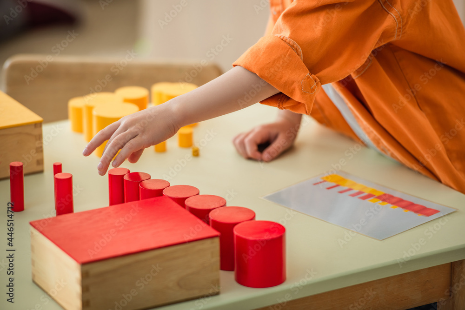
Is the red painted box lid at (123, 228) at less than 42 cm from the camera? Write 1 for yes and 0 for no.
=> 0
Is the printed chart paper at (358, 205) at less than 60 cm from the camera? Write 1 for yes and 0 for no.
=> 0
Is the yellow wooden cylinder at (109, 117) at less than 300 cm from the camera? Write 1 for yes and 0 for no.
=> 1
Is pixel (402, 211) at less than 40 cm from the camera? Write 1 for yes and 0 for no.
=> 0
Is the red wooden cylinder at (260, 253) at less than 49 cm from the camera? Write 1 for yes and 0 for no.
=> 0
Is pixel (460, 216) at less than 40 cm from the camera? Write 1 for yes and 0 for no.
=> 0
